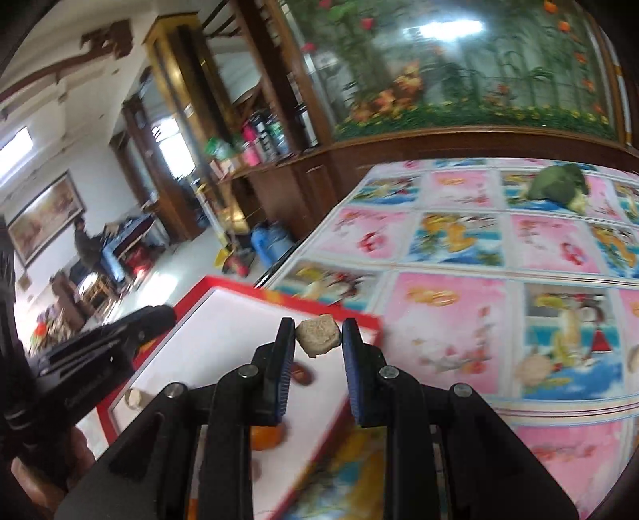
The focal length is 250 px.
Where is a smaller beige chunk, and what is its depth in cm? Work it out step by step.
Location: (318, 335)
Edge pixels: (299, 342), (338, 328)
Span in the image = √((338 - 299)² + (342 - 328)²) = 41 px
Physical span ≈ 2.0 cm
Depth = focal length · physical span / span in the image = 250 · 2.0 / 41 = 12.2 cm
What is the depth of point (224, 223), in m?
2.195
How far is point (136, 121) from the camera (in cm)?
231.0
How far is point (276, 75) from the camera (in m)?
1.209
